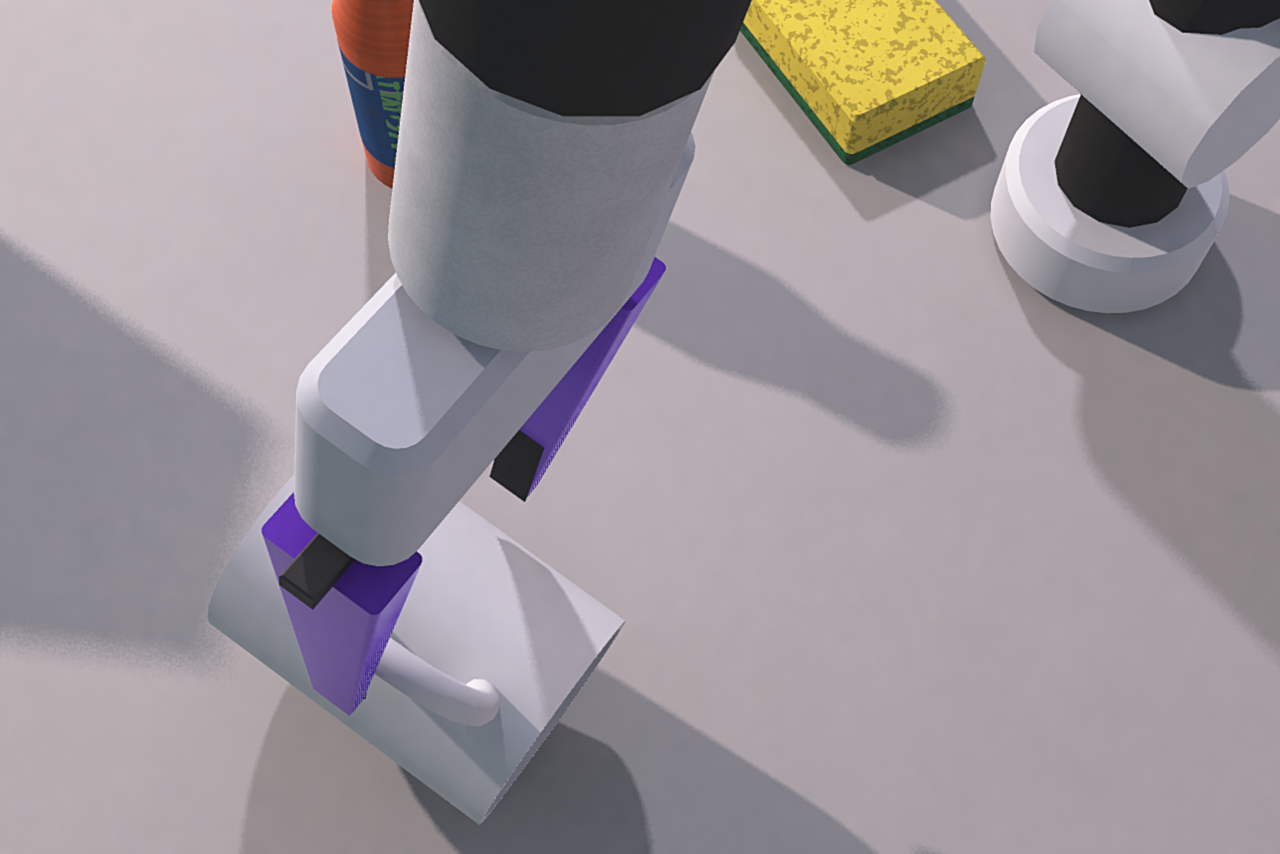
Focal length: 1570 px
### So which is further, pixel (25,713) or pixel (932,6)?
pixel (932,6)

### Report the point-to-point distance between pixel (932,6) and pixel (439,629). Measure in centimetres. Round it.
33

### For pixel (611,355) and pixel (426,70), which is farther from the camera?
pixel (611,355)

